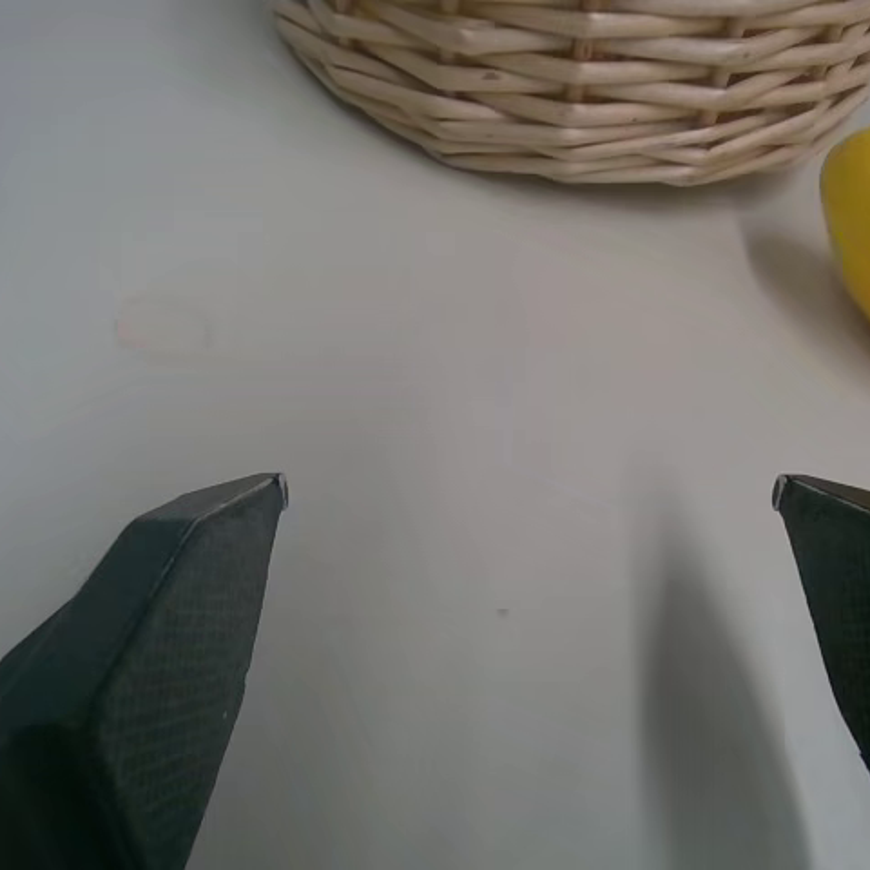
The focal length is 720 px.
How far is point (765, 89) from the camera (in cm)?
17.7
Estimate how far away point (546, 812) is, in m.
0.097
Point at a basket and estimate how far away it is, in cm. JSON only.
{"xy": [589, 91], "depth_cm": 16.7}
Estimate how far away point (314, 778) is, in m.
0.093
